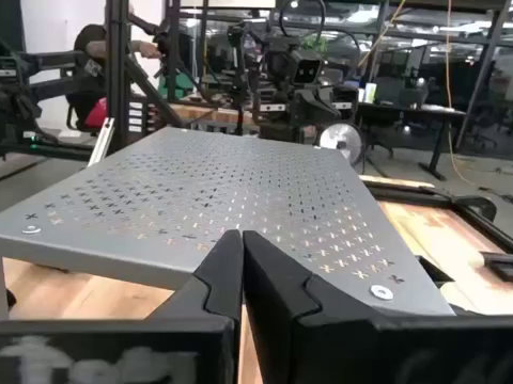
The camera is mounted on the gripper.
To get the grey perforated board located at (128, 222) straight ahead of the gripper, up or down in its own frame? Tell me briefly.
Go down.

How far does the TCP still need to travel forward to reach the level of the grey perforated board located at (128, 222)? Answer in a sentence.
Ignoring sideways offset, the grey perforated board located at (128, 222) is ahead of the fingertips along the gripper's axis by 8.1 centimetres.

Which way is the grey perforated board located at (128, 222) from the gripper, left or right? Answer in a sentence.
The grey perforated board located at (128, 222) is positioned to the gripper's left.

